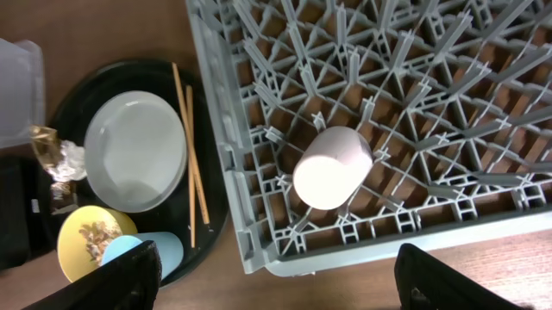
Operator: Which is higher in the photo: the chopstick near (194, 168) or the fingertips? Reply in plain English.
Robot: The chopstick near (194, 168) is higher in the photo.
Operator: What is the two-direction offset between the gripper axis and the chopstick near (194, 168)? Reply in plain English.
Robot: Shift 117 mm left and 117 mm down.
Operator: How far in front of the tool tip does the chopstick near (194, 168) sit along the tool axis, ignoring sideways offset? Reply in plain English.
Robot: Around 289 mm to go.
